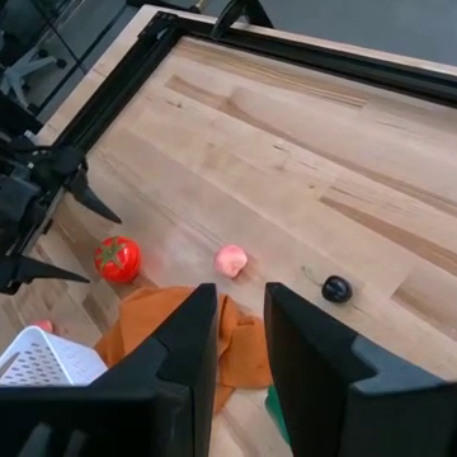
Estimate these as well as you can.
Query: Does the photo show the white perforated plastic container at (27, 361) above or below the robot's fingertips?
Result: below
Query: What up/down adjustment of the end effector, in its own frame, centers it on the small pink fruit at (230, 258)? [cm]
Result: 11.9 centimeters down
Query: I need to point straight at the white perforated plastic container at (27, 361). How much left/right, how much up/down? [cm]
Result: 19.8 centimeters to the left, 22.3 centimeters down
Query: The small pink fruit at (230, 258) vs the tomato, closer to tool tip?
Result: the small pink fruit
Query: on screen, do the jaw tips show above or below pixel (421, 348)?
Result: above
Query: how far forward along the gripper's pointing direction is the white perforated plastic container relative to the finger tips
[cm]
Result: ~25.4 centimeters
